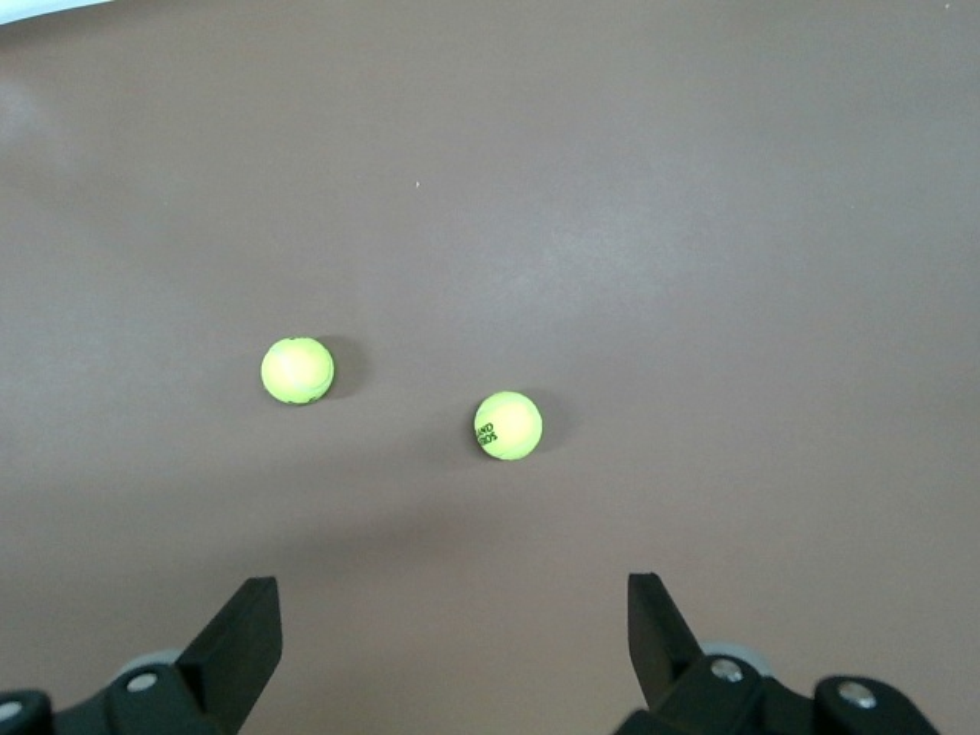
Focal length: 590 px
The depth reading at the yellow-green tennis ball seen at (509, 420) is 566 millimetres.
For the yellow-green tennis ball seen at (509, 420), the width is 64 millimetres.
